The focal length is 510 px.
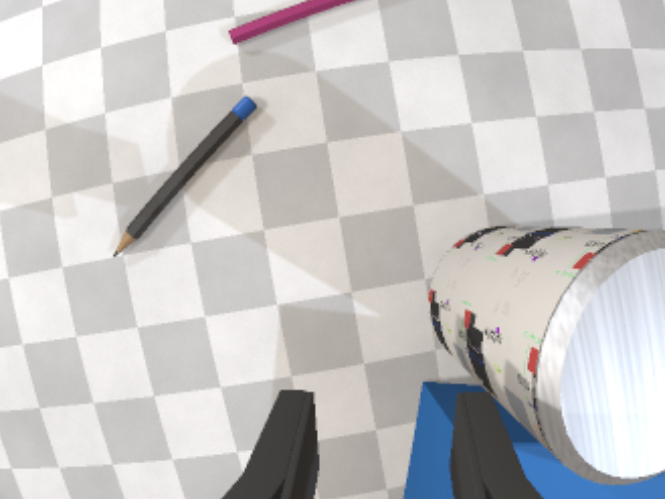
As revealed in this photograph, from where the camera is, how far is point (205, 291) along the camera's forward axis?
218 millimetres

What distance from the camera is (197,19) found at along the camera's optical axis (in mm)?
212

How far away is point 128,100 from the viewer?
0.698 ft

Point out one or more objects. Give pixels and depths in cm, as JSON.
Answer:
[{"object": "can", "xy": [595, 340], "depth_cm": 9.9}, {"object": "pencil", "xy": [186, 172], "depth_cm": 20.8}]

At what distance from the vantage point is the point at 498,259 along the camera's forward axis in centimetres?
15.4

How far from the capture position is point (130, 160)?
0.21 meters

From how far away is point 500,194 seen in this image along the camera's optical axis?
0.22 meters

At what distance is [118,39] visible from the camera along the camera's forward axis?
0.21m

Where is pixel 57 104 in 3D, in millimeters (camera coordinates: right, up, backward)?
(-131, 68, -212)

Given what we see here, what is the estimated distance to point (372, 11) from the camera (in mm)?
214

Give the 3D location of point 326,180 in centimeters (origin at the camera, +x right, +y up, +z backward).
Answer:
(-0.3, 2.9, -21.7)
